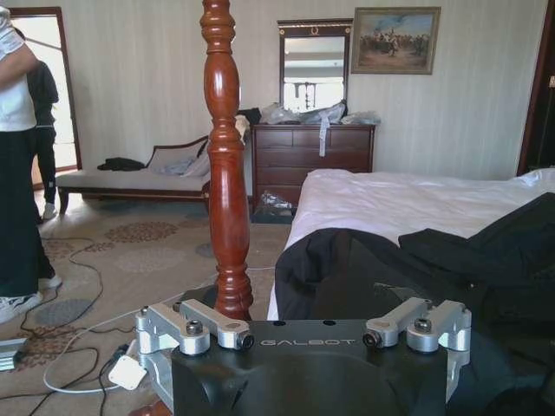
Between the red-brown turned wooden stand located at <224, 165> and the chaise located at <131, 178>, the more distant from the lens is the chaise.
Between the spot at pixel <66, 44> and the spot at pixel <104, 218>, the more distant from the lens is the spot at pixel <66, 44>.
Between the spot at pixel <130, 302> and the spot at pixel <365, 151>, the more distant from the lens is the spot at pixel <365, 151>.
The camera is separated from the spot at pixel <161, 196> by 3.32 meters.
